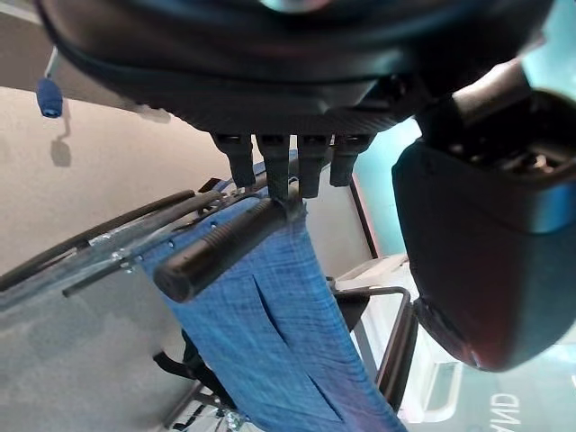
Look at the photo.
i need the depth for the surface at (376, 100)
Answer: 61 mm
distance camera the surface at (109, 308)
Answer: 721 mm
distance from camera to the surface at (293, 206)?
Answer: 201 mm
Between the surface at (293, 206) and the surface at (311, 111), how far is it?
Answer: 140 mm
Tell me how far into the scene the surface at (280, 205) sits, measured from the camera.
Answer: 190 mm
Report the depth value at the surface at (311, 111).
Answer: 61 mm
